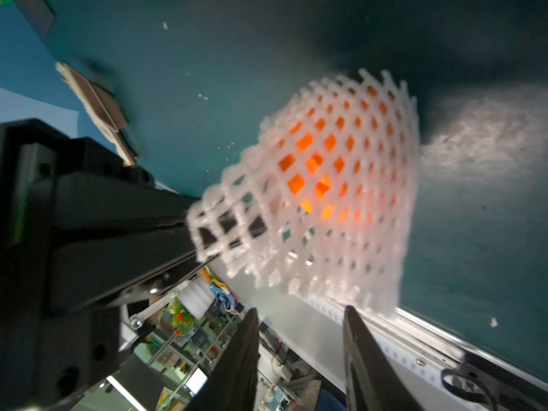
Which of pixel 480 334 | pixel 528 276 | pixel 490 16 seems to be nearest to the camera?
pixel 490 16

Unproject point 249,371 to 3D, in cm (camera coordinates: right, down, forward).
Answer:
(-0.8, 5.3, 8.3)

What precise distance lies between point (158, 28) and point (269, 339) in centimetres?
89.2

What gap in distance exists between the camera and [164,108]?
313 mm

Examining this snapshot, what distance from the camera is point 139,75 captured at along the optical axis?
304 mm

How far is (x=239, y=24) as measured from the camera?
0.515 feet

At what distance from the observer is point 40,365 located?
0.269 feet

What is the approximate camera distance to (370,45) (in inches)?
4.38

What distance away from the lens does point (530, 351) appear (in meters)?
0.16

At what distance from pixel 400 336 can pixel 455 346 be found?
6.4 cm

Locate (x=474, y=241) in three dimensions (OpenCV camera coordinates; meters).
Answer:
(0.127, 0.021, 0.136)

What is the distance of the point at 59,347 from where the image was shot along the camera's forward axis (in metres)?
0.09

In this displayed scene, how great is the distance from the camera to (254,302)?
695 millimetres

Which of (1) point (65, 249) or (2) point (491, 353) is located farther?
(2) point (491, 353)

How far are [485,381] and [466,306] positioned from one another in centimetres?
9.1

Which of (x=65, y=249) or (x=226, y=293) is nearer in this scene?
(x=65, y=249)

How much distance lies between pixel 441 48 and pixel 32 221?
16.9cm

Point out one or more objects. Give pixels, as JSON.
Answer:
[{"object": "white foam net", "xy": [340, 185]}]
